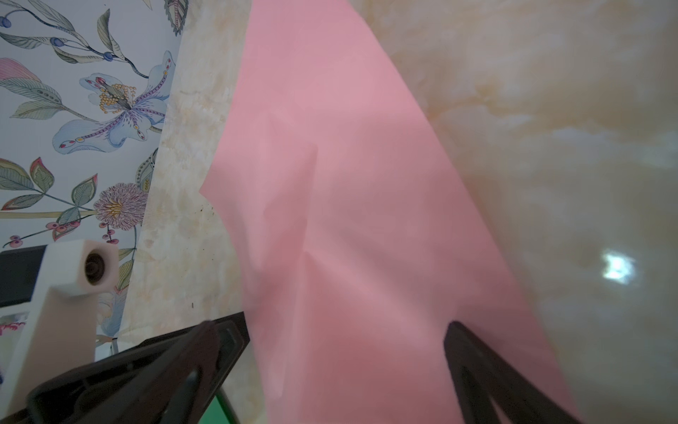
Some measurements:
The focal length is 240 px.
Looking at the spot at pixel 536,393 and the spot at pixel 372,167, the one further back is the spot at pixel 372,167.
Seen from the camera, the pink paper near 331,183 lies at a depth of 133 mm.
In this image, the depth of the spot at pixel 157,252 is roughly 361 mm.
